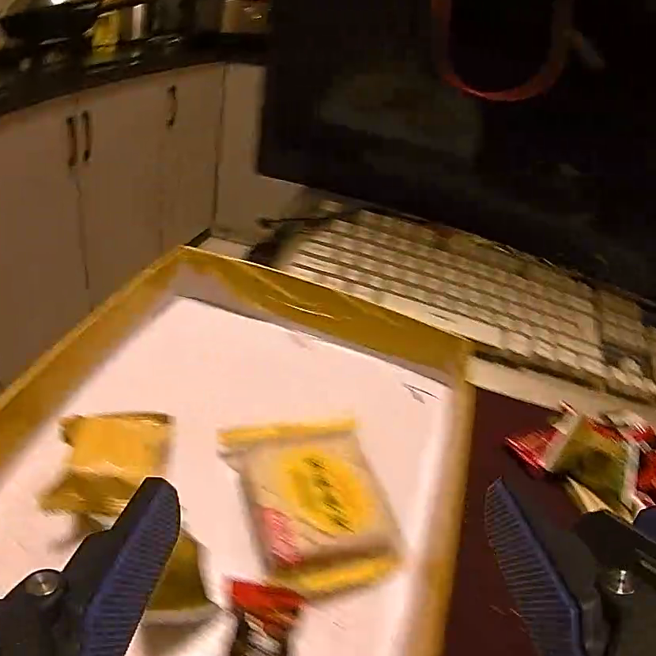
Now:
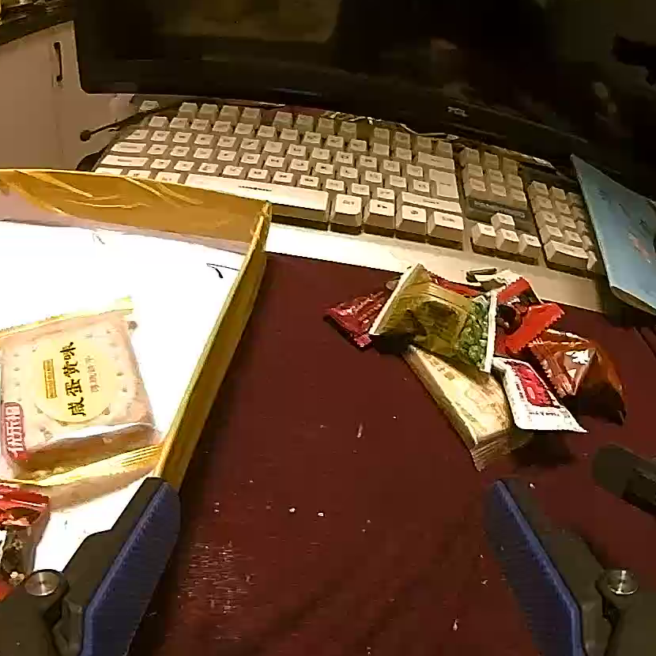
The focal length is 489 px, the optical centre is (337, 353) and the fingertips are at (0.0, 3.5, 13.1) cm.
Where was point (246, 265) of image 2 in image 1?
[454, 398]
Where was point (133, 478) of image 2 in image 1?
[380, 581]
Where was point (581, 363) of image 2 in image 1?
out of view
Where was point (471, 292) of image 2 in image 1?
[609, 433]
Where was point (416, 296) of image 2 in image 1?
[581, 440]
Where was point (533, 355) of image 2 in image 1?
[655, 490]
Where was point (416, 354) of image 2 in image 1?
[573, 485]
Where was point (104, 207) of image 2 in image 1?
[308, 312]
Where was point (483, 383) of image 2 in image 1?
[620, 513]
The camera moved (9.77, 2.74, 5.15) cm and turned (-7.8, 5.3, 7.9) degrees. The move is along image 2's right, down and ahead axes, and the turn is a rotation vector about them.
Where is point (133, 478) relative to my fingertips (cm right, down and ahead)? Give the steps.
In image 1: (380, 581)
Lens distortion: too large to triangulate
Estimated depth ≈ 18.5 cm
Right of the camera ≈ -8.5 cm
Down from the camera ≈ 5.2 cm
Offset = (right, down, depth) - fingertips = (-8.5, 5.2, 18.5) - (0.0, 3.5, 13.1) = (-8.5, 1.7, 5.4) cm
Would the fingertips close on that exact spot? no
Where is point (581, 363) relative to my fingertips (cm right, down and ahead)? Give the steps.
In image 1: out of view, so can't triangulate
Estimated depth ≈ 24.8 cm
Right of the camera ≈ 13.6 cm
Down from the camera ≈ 0.6 cm
Offset = (right, down, depth) - fingertips = (13.6, 0.6, 24.8) - (0.0, 3.5, 13.1) = (13.6, -2.9, 11.7) cm
Would the fingertips close on that exact spot? no
